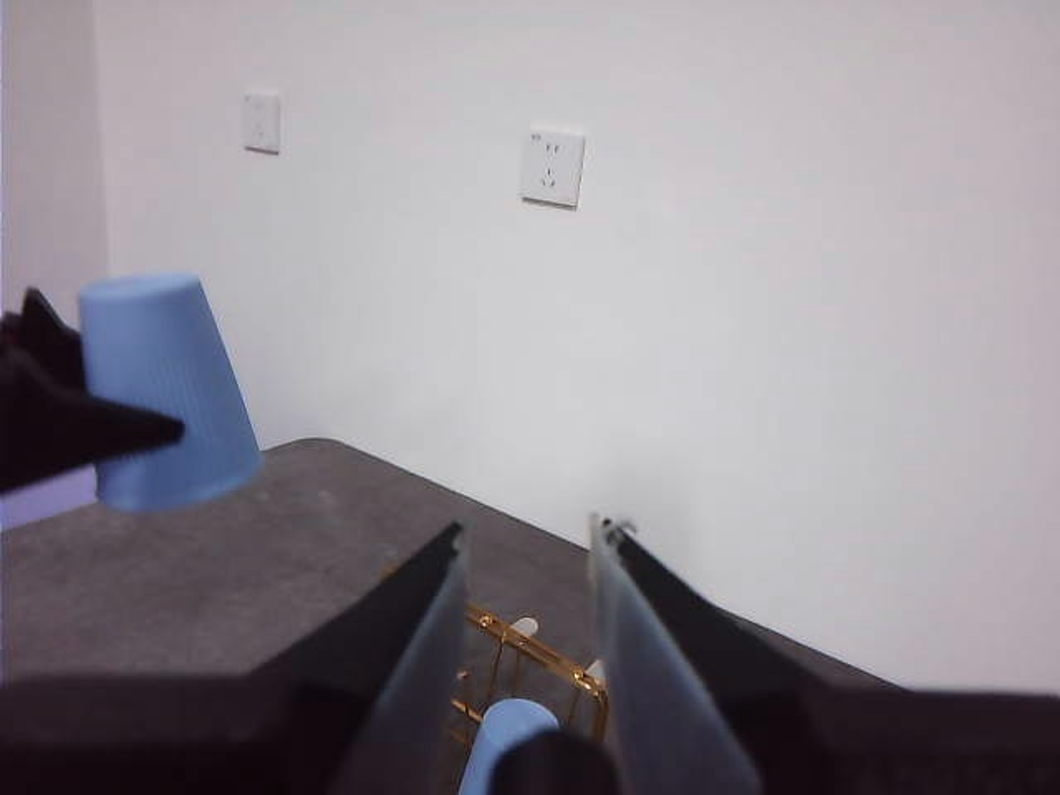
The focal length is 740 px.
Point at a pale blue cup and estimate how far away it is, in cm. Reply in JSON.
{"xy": [514, 721], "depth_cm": 53.7}
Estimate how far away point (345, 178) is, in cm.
110.3
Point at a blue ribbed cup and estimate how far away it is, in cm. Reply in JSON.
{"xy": [156, 356], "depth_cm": 31.4}
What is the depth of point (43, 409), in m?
0.29
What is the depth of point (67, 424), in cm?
29.7
